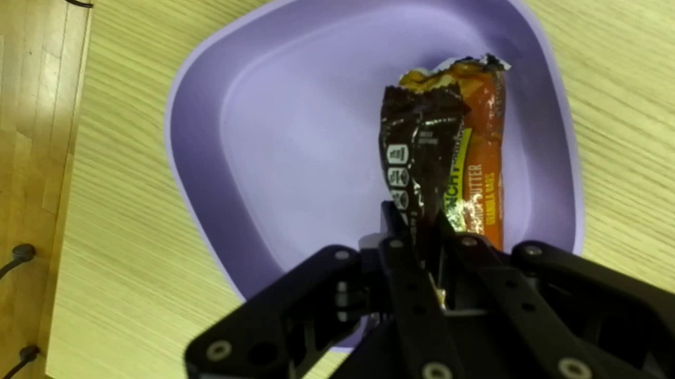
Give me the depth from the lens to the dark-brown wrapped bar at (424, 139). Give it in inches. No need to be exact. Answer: Seen from the camera, the dark-brown wrapped bar at (424, 139) lies at a depth of 5 inches.
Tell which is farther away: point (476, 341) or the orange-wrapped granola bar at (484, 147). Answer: Comparing point (476, 341) with the orange-wrapped granola bar at (484, 147), the object at greater depth is the orange-wrapped granola bar at (484, 147).
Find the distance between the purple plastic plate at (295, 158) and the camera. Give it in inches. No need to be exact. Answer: The purple plastic plate at (295, 158) lies at roughly 8 inches from the camera.
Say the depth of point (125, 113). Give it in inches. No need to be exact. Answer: The z-distance from the camera to point (125, 113) is 9 inches.
